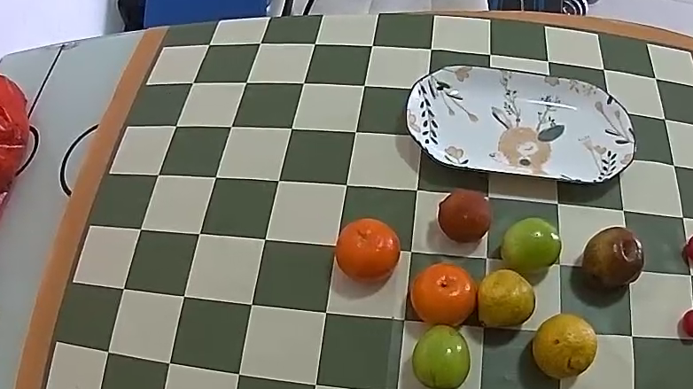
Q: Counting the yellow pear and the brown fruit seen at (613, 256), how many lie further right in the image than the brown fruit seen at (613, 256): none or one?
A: none
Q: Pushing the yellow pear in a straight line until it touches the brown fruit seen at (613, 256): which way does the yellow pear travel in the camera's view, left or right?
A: right
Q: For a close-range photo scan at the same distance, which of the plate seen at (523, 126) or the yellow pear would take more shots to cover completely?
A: the plate
